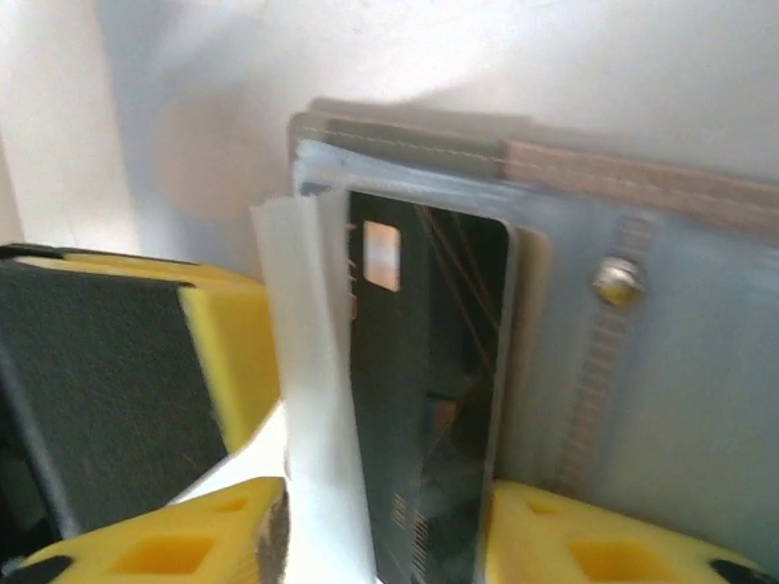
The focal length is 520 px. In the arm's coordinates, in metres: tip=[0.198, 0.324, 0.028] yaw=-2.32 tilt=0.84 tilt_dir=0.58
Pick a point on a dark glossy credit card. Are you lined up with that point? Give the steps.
Dark glossy credit card: pixel (431, 397)
Where the gripper would land, going straight down: (425, 483)
Offset right in the picture ≈ 0.000 m
Offset up in the picture ≈ 0.018 m
Picture right, in the arm's axes = (cos(yaw), sin(yaw)) = (cos(-2.32), sin(-2.32)) = (-0.681, -0.732)
Picture up, in the arm's axes = (-sin(yaw), cos(yaw)) = (0.732, -0.681)
Move = offset right × picture right + offset up × picture up = 0.000 × (-0.681, -0.732) + 0.018 × (0.732, -0.681) = (0.013, -0.012) m
Goal = tip + move = (0.198, 0.324) + (0.013, -0.012) = (0.211, 0.312) m
Distance to move = √(0.013² + (-0.012)²) = 0.018 m
Lined up (within 0.02 m)? 0.018 < 0.02, so yes
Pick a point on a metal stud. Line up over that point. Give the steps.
Metal stud: pixel (612, 278)
Where the gripper would land, going straight down: (425, 483)
Offset right in the picture ≈ 0.026 m
Offset up in the picture ≈ 0.043 m
Picture right, in the arm's axes = (cos(yaw), sin(yaw)) = (cos(-2.32), sin(-2.32)) = (-0.681, -0.732)
Picture up, in the arm's axes = (-sin(yaw), cos(yaw)) = (0.732, -0.681)
Move = offset right × picture right + offset up × picture up = 0.026 × (-0.681, -0.732) + 0.043 × (0.732, -0.681) = (0.014, -0.048) m
Goal = tip + move = (0.198, 0.324) + (0.014, -0.048) = (0.212, 0.276) m
Distance to move = √(0.014² + (-0.048)²) = 0.050 m
Lined up already (within 0.02 m)? 0.050 ≥ 0.02, so no
